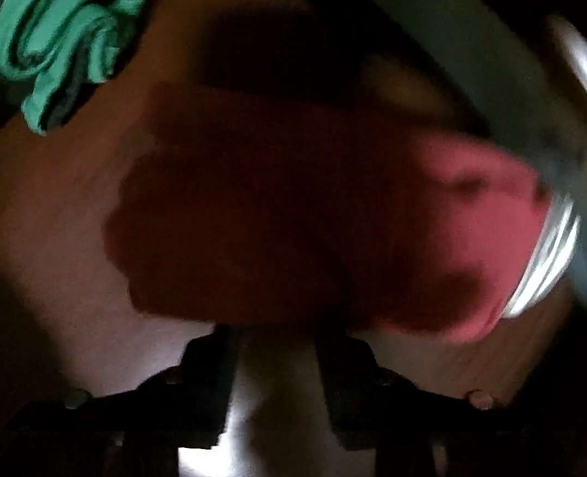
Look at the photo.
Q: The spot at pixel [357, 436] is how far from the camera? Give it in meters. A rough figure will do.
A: Somewhere near 0.07 meters.
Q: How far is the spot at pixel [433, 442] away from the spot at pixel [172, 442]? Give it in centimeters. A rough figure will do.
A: I get 6 centimeters.
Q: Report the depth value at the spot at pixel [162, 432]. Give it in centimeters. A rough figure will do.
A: About 6 centimeters.
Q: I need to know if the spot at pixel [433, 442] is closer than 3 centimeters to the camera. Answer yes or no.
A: no
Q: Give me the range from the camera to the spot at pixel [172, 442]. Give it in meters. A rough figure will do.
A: 0.06 meters from the camera.
